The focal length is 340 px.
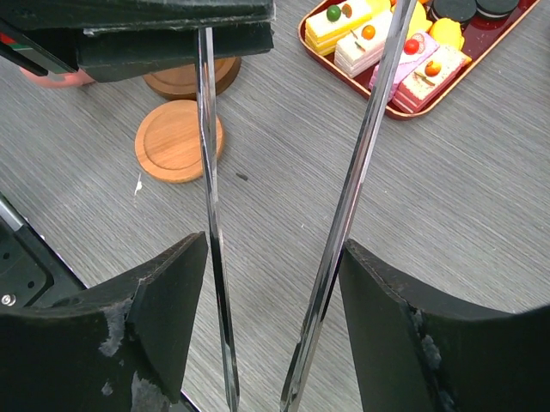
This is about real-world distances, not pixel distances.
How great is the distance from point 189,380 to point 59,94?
33.2 centimetres

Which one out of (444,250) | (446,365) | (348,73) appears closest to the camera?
(446,365)

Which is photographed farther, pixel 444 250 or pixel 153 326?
pixel 444 250

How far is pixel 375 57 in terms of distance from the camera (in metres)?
0.342

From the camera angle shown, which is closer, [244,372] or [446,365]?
[446,365]

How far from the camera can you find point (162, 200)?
1.073 feet

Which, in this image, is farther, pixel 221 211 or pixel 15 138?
pixel 15 138

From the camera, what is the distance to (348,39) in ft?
1.066

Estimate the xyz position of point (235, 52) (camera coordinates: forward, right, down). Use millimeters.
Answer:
(133, -16, -61)

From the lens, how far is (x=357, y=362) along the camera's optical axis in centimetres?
11.1

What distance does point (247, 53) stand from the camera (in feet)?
0.443

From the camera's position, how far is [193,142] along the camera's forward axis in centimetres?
32.8

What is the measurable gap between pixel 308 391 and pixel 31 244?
289mm

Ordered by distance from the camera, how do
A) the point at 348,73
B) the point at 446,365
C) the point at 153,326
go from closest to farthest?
the point at 446,365
the point at 153,326
the point at 348,73

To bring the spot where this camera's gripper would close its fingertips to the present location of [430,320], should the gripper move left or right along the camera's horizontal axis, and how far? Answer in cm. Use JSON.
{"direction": "right", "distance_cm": 3.1}

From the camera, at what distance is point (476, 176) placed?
0.316 m

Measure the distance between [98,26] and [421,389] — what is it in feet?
0.436

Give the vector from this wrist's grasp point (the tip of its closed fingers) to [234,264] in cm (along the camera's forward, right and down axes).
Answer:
(15.5, -3.5, 3.5)

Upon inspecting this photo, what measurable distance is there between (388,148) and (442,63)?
0.091 m

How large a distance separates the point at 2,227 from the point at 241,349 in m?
0.259

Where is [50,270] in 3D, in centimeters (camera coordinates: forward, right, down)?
(31.1, -21.1, 6.1)

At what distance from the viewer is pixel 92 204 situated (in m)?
0.330

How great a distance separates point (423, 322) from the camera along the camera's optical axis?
0.062 m

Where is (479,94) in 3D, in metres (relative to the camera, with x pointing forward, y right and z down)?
(0.341, 0.209, -0.114)

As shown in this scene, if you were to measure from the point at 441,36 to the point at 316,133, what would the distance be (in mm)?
163

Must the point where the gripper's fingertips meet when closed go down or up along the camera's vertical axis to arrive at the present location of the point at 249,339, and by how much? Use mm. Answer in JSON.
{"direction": "down", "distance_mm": 96}

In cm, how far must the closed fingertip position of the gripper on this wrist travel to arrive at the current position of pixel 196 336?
18.0
